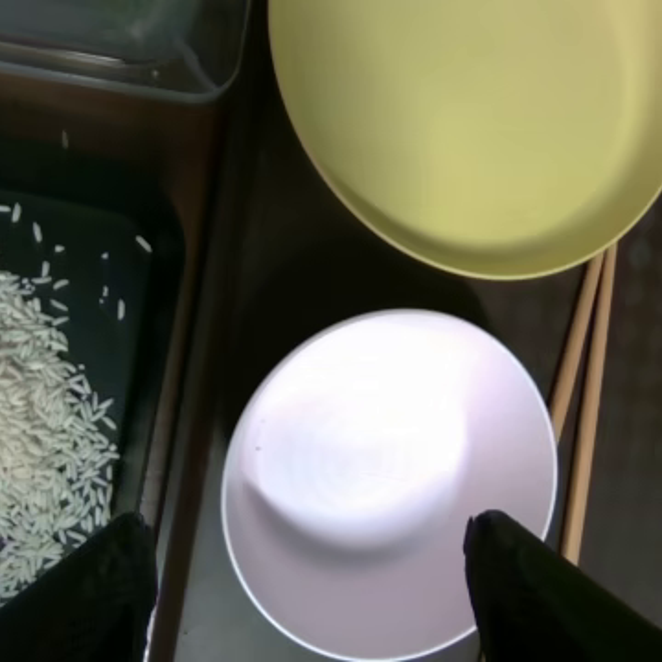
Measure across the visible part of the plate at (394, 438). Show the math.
Real size ≈ 12.2 cm
Opposite edges: (279, 627), (492, 337)
Apparent size = √((492 − 279)² + (627 − 337)²) = 360 px
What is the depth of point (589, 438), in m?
0.268
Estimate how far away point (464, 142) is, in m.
0.246
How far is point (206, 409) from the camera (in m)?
0.228
